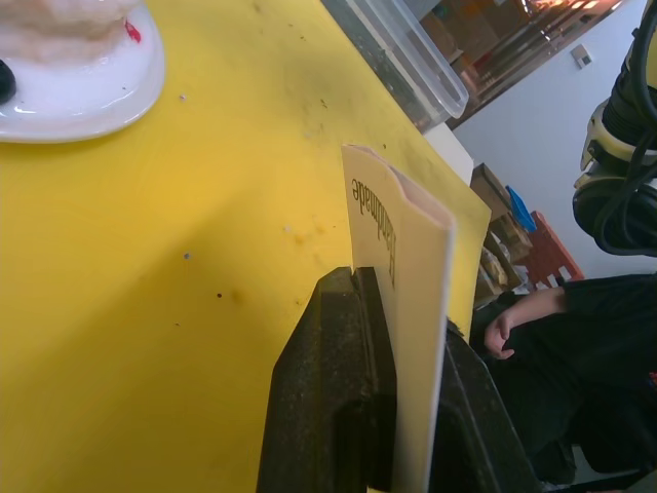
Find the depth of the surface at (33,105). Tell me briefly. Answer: The camera is 3.8 inches from the surface at (33,105).
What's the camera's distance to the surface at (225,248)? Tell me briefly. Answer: It's 5.1 inches away.
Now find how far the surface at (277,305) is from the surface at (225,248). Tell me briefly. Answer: I get 1.0 inches.
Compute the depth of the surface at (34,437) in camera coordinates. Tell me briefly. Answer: Depth: 2.9 inches.
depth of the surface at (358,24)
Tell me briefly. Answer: 14.4 inches, roughly.
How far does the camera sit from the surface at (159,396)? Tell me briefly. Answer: 3.6 inches.
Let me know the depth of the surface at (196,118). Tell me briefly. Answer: Around 6.0 inches.
